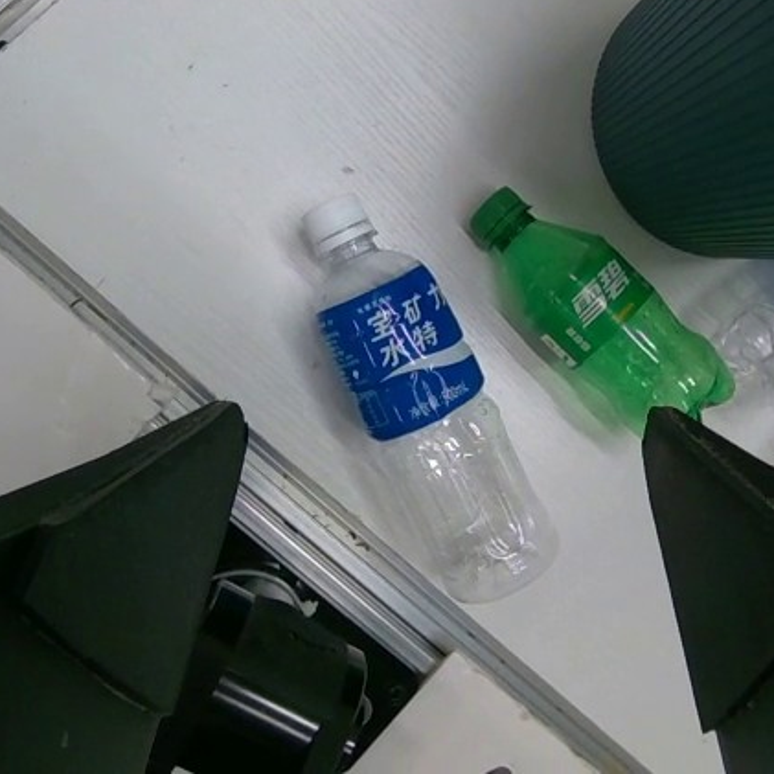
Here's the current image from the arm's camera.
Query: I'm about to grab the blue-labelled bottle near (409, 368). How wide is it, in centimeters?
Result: Around 6.1 cm.
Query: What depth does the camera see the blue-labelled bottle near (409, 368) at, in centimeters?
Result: Around 33.3 cm.
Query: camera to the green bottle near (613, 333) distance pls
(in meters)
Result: Around 0.358 m.
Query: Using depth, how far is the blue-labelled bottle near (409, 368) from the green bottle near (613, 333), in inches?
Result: Around 4.1 in.
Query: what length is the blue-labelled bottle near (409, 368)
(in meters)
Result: Around 0.209 m.
